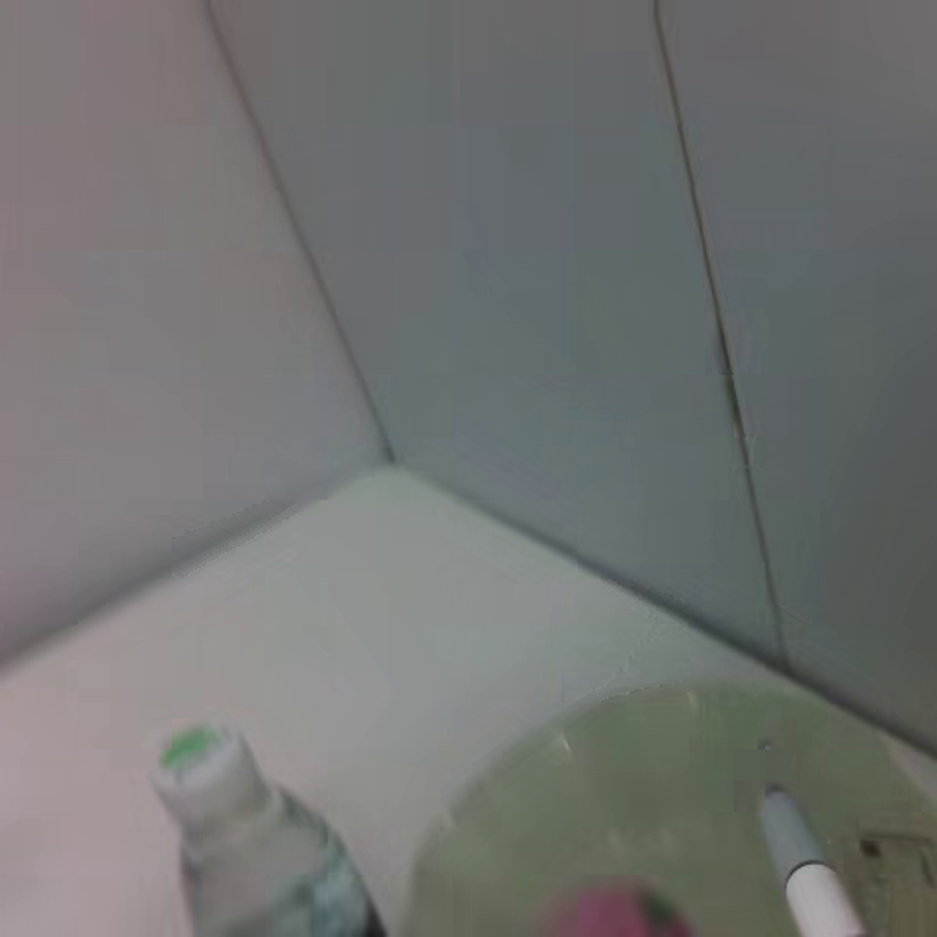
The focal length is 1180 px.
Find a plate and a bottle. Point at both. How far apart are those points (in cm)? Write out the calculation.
Plate: pixel (705, 783), depth ~ 53.8 cm
Bottle: pixel (246, 848), depth ~ 40.7 cm
Difference in the image plane ~ 17.0 cm
Depth difference = 53.8 - 40.7 = 13.1 cm
Straight-line distance = sqrt(difference in the image plane**2 + depth difference**2) = sqrt(17.0**2 + 13.1**2) = 21.5 cm
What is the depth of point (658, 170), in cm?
49.7
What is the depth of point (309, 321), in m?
0.854
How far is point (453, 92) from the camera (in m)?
0.580
